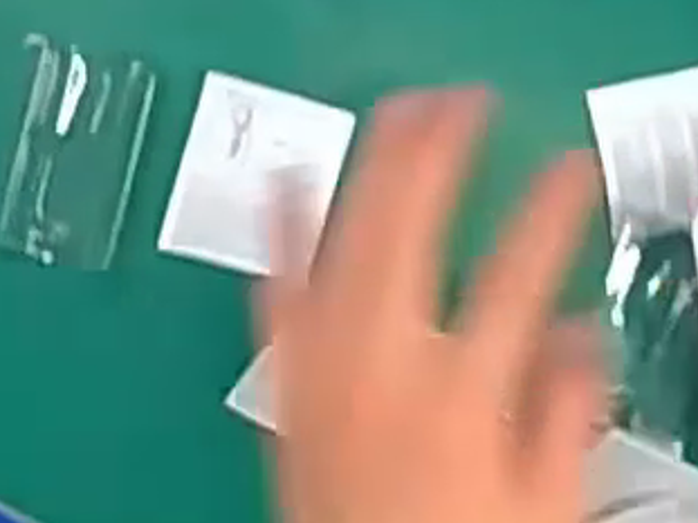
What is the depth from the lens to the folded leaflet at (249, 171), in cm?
50.3
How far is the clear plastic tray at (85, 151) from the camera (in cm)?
48.7
